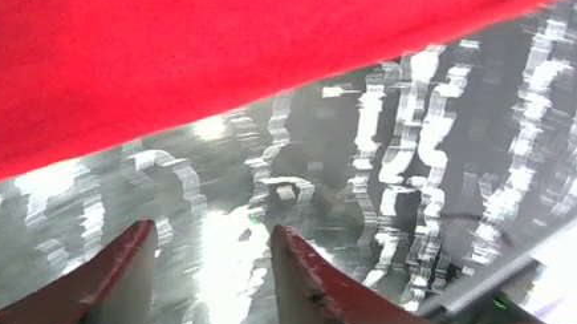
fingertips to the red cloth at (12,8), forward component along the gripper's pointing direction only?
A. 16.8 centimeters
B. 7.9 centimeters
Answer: B. 7.9 centimeters
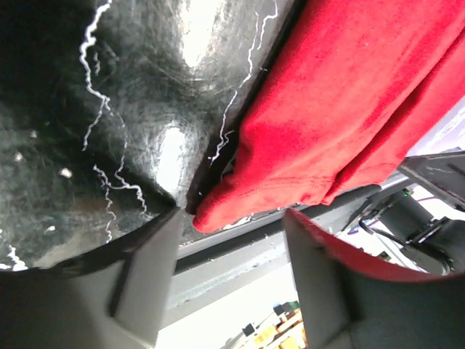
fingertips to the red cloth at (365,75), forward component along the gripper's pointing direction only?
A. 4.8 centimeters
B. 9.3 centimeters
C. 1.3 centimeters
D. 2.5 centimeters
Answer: A. 4.8 centimeters
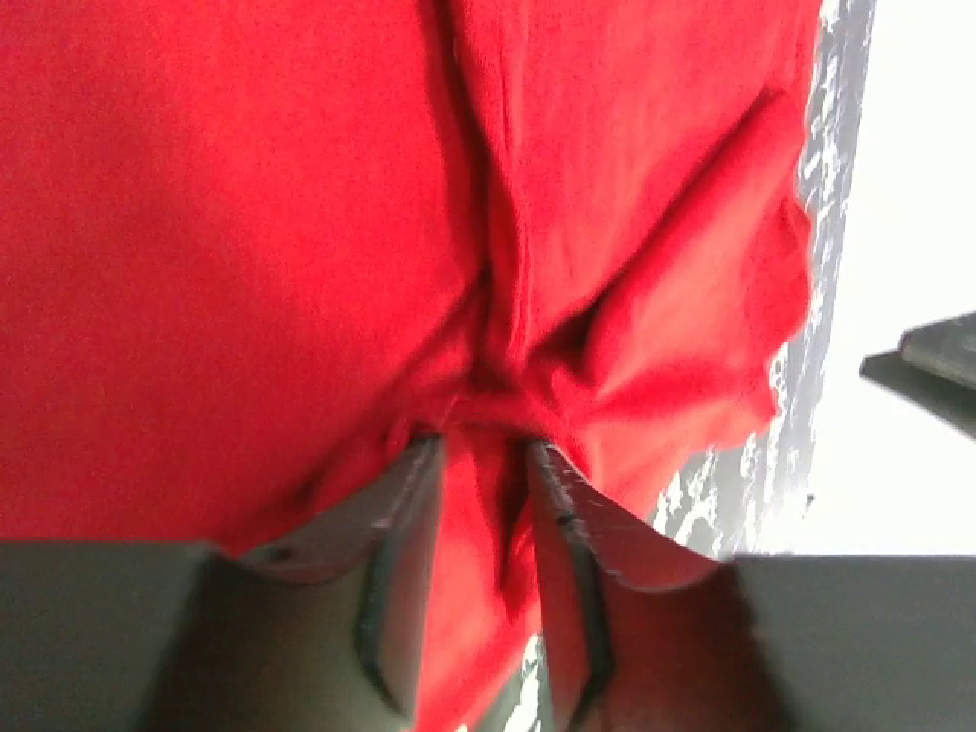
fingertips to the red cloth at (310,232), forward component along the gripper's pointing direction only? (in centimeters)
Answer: 0.8 centimeters.
